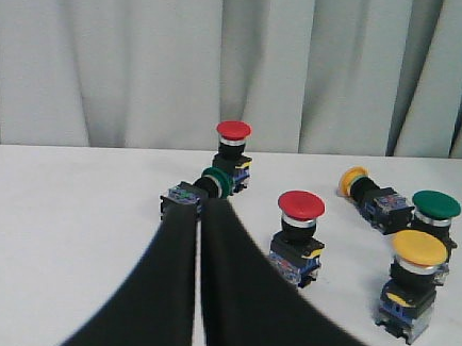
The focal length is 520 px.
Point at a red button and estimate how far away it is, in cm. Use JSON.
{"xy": [300, 204], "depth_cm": 43.0}
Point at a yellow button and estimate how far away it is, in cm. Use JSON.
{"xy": [418, 247], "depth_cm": 37.9}
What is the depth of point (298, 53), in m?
0.64
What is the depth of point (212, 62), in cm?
64.0
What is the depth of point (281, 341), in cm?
6.6
